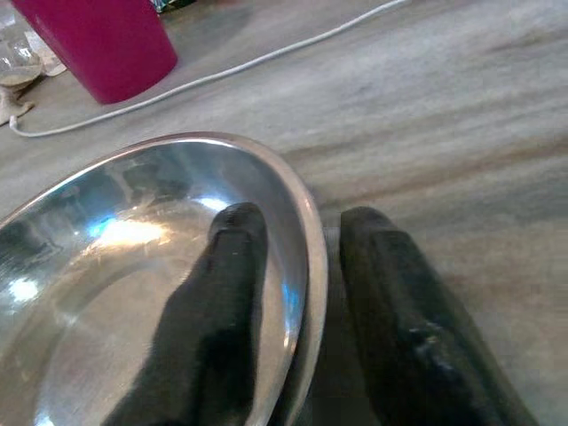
**Question:** I'm trying to tell which is farther from the camera, the spot at (193, 53) or the spot at (232, 296).
**Answer:** the spot at (193, 53)

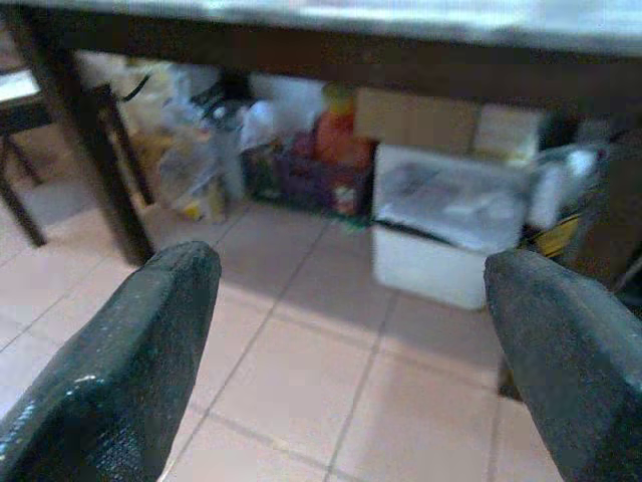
**Question:** I'm trying to tell which is farther from the camera, the spot at (575, 432) or the spot at (216, 271).
**Answer:** the spot at (216, 271)

